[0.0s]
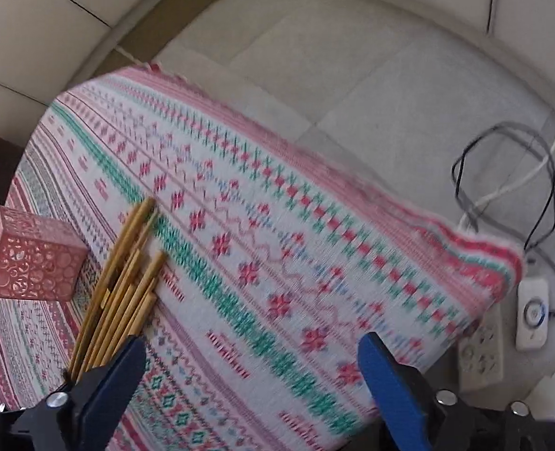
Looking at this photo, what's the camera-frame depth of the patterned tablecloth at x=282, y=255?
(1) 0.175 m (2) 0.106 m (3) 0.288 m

1

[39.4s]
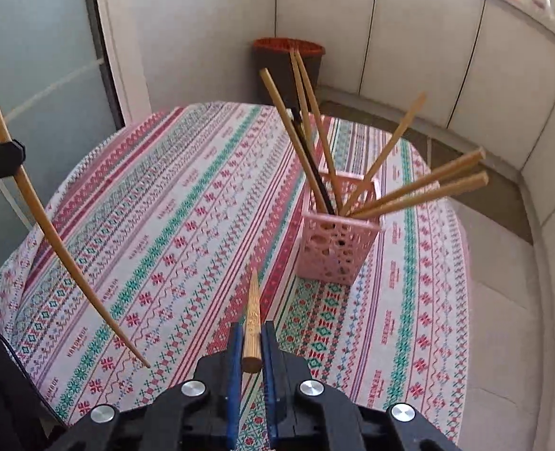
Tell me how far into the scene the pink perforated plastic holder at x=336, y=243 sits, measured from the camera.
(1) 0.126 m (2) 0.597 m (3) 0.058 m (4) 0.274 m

4

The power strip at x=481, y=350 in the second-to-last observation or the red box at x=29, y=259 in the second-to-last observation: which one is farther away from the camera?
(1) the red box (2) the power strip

2

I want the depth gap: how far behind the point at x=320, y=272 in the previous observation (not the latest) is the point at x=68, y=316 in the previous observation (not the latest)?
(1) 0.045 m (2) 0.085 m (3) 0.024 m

2

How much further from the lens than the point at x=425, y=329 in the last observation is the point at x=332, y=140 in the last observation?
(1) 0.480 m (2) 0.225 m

2

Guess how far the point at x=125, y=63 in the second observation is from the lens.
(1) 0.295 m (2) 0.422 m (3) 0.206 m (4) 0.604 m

2

